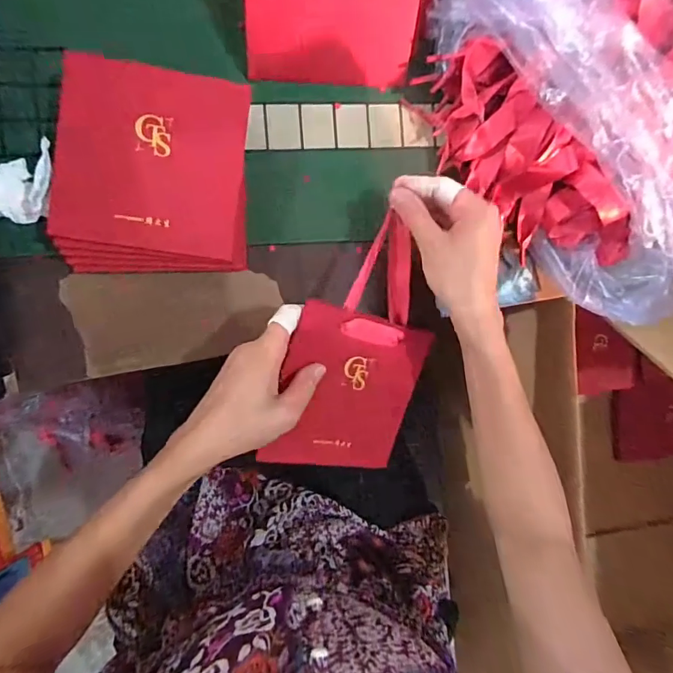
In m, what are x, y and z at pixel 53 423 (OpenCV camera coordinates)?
(-0.426, 0.131, 0.688)

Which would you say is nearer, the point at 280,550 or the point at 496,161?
the point at 496,161

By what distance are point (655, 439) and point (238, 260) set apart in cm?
70.3

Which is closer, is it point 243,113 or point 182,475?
point 182,475

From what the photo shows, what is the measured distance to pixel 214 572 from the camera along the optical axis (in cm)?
44.1

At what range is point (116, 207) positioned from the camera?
1.168ft

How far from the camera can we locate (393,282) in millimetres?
403

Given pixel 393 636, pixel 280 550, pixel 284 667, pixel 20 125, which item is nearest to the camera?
pixel 284 667

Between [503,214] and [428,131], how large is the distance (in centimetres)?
10.3

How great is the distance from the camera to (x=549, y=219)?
39.0 centimetres

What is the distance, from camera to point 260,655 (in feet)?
1.019

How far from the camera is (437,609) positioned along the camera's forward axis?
0.525 meters

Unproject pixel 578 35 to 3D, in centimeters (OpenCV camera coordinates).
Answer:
(17.1, -21.2, 32.1)

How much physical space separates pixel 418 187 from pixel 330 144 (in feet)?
0.320

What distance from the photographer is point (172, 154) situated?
36.1cm

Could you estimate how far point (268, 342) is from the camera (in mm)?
343

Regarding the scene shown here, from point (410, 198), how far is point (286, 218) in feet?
0.353

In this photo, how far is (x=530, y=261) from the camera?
1.443 ft

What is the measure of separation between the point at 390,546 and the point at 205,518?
7.72 inches

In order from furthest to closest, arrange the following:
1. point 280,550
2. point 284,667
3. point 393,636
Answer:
point 280,550
point 393,636
point 284,667

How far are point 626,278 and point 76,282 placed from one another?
482 millimetres

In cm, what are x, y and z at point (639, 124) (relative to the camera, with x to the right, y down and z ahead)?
(21.9, -15.3, 32.9)
